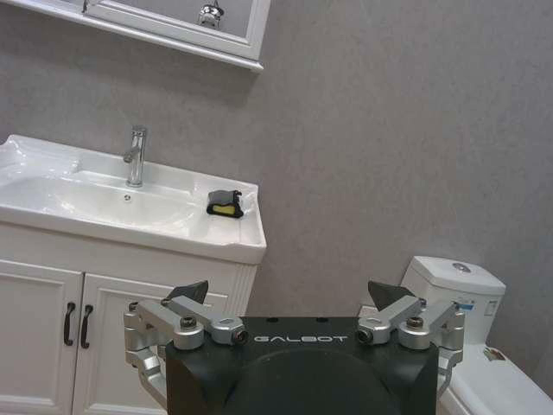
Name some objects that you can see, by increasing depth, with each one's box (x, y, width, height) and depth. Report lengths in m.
1. white vanity cabinet: [0, 260, 83, 155], 0.749 m
2. white bathroom sink: [0, 136, 266, 128], 0.918 m
3. black and yellow cloth: [207, 190, 37, 29], 0.956 m
4. silver faucet: [123, 126, 24, 62], 0.992 m
5. white toilet: [402, 257, 151, 158], 1.112 m

